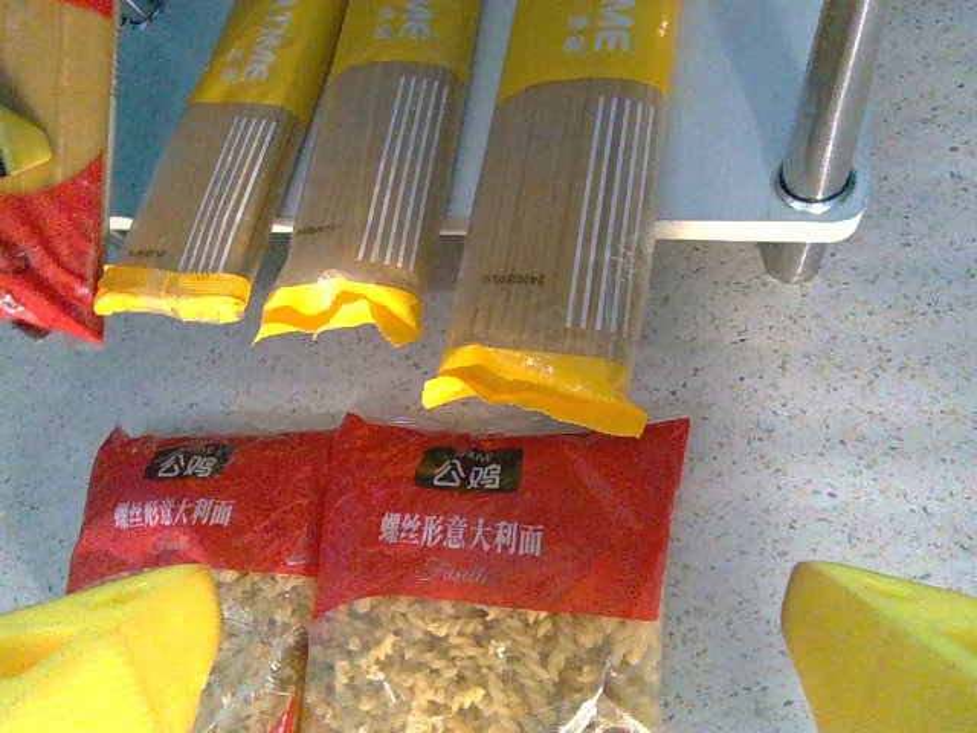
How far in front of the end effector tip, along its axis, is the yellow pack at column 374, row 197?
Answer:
0.214 m
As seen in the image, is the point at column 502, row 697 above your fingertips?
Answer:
No
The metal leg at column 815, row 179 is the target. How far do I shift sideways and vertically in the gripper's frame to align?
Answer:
Right 0.123 m / up 0.038 m
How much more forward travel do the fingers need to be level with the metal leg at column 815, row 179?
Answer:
0.171 m
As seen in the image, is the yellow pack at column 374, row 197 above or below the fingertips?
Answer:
Above
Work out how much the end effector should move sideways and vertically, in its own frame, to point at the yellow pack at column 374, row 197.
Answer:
Left 0.056 m / up 0.023 m
